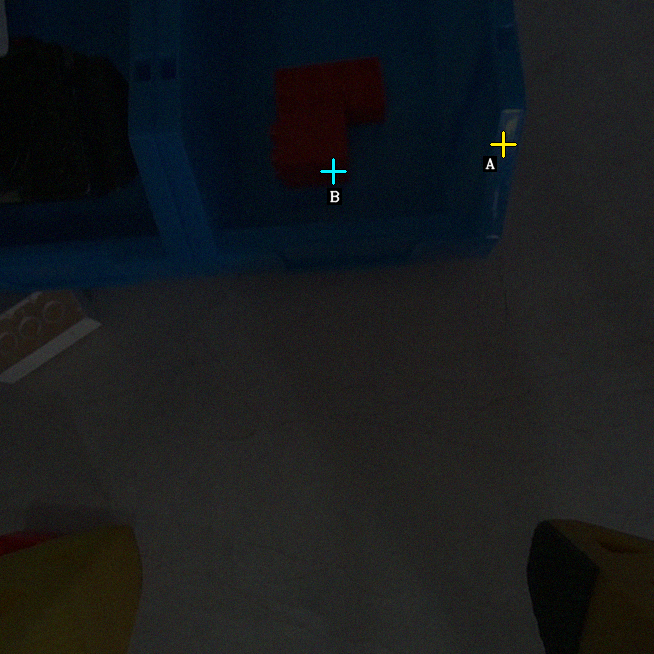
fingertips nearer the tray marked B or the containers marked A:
the containers
